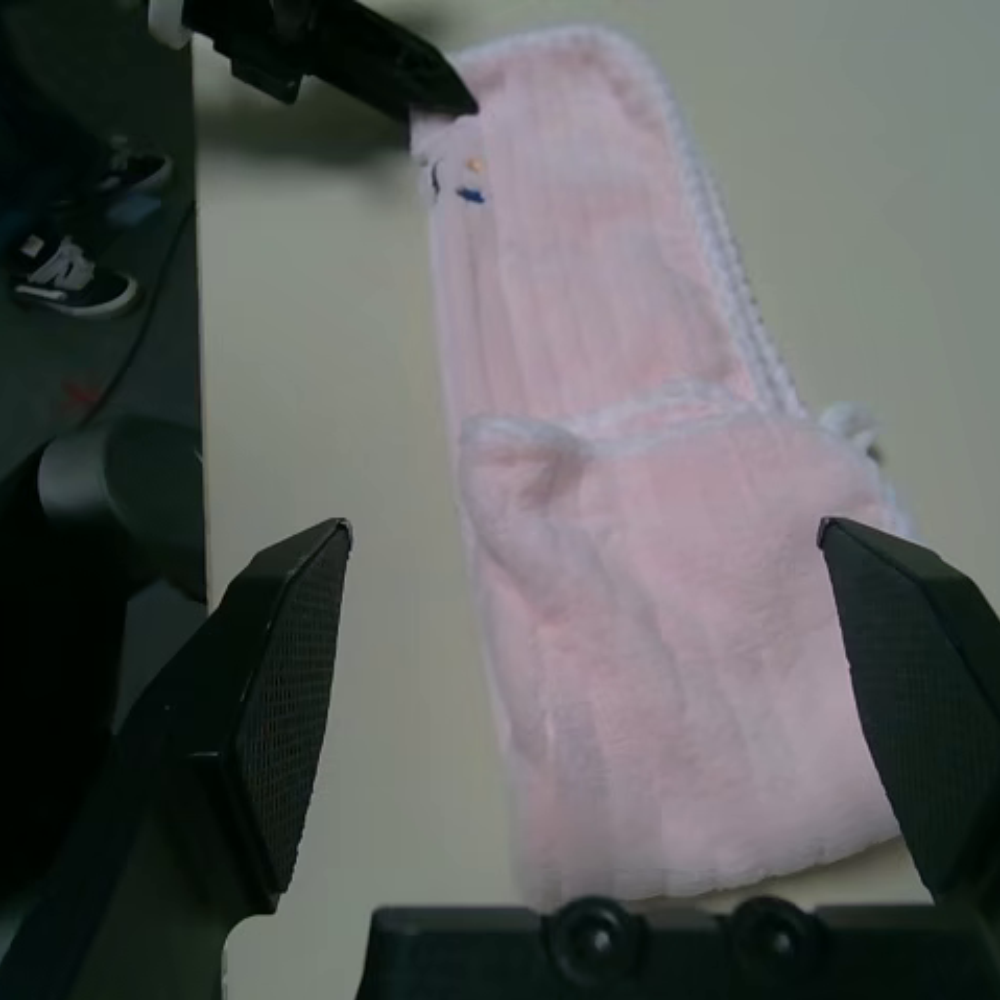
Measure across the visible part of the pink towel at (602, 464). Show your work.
Real size ≈ 13.0 cm
Edges: (461, 488), (842, 426)
Size in pixels = sqrt((842 - 461)^2 + (488 - 426)^2) = 386 px
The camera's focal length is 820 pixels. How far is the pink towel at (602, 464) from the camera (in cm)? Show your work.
Distance = focal length * real size / size in pixels = 820 * 13.0 / 386 = 27.6 cm
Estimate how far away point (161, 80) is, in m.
1.495
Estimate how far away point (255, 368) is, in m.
0.334
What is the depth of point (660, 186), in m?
0.353
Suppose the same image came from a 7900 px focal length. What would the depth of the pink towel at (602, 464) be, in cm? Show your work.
Distance = focal length * real size / size in pixels = 7900 * 13.0 / 386 = 266.1 cm
